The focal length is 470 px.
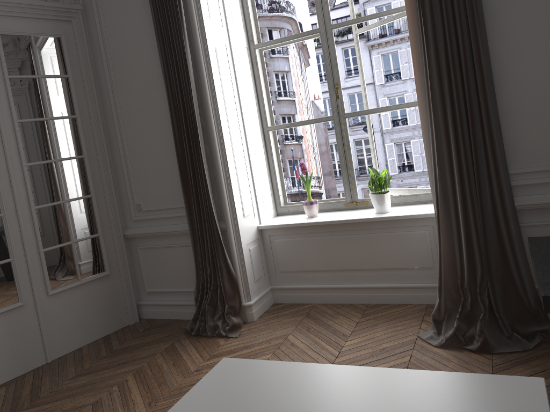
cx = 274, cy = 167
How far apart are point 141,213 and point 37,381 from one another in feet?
4.76

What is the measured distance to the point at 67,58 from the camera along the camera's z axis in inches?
153

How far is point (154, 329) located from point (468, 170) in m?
2.76

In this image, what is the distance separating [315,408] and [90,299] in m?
3.20

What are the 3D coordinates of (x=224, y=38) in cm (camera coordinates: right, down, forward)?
(-41, -105, 387)

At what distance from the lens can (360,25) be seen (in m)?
6.62

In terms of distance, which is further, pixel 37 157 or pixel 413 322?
pixel 37 157

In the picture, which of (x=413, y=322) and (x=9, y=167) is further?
(x=9, y=167)

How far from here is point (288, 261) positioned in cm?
398

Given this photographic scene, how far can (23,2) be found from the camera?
3.63m

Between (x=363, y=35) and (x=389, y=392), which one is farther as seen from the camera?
(x=363, y=35)

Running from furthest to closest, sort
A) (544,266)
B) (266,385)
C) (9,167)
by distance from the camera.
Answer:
(9,167) → (544,266) → (266,385)

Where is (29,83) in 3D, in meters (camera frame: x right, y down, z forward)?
(-1.89, -0.65, 3.66)

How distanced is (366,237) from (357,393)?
2.53 meters

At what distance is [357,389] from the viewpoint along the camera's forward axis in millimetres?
1211

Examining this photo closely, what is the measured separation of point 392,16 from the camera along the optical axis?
12.9 feet

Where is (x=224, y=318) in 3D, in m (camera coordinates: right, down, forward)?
(-0.39, 1.17, 3.66)

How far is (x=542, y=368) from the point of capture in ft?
8.09

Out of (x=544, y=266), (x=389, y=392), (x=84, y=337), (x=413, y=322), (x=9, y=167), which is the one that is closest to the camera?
(x=389, y=392)

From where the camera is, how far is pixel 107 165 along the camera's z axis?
4.06m

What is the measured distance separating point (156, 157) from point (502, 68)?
2663 mm

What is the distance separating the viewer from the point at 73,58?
155 inches

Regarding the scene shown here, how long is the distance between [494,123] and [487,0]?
73cm
